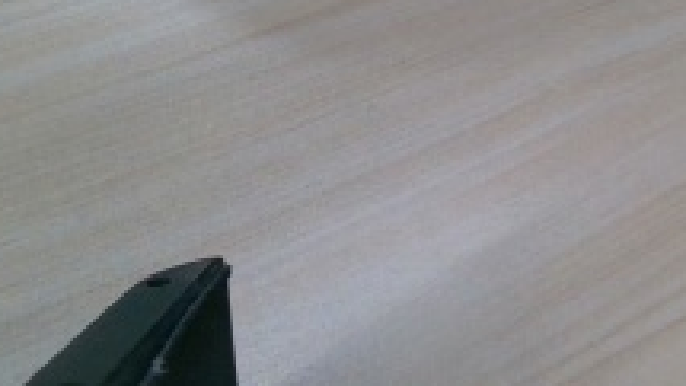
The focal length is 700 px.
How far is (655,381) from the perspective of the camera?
0.140 m

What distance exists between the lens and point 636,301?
0.150 metres

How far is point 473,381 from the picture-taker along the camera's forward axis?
0.448 feet

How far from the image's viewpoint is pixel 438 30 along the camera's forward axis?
184 mm

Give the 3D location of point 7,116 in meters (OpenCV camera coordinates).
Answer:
(-0.070, -0.016, 0.156)

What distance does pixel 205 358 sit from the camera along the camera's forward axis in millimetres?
89

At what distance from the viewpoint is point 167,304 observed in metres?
0.085

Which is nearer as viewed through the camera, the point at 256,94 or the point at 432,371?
the point at 432,371

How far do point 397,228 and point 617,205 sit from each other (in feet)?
0.182

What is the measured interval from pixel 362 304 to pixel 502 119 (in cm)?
6.2

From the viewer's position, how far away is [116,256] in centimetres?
14.2

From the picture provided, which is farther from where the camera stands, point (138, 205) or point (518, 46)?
point (518, 46)

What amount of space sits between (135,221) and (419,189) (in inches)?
2.39

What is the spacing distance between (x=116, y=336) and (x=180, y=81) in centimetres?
9.7

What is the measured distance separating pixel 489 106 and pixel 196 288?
4.12 inches

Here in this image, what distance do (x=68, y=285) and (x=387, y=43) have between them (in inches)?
3.71

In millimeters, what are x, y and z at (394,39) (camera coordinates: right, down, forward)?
(13, -39, 180)

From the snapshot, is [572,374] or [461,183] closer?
[572,374]

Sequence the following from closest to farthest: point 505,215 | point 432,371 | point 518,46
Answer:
point 432,371, point 505,215, point 518,46

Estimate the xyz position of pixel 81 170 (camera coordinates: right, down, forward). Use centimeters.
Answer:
(-5.3, -0.4, 15.1)

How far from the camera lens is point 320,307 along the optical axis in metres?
0.141

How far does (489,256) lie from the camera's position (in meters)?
0.151

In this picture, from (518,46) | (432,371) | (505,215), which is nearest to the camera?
(432,371)
